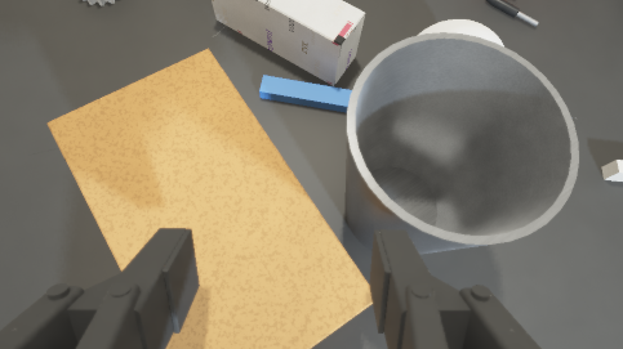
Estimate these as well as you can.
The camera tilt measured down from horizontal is 69°.
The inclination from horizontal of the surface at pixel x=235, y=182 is 0°.
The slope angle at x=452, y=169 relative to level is 83°.
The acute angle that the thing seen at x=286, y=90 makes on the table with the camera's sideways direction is 9°.
